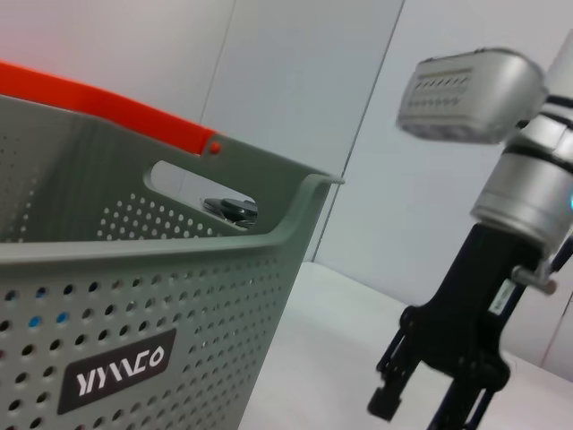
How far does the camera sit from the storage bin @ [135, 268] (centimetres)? Roughly 20.4 centimetres.
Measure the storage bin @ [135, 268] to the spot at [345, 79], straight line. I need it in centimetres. Just about 68.9 centimetres.
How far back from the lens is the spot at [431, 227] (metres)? 0.877 metres or so.
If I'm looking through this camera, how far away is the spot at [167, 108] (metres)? It's 0.559 metres away.
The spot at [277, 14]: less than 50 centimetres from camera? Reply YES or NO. NO
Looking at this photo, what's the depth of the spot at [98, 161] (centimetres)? Roughly 45.8 centimetres from the viewpoint.
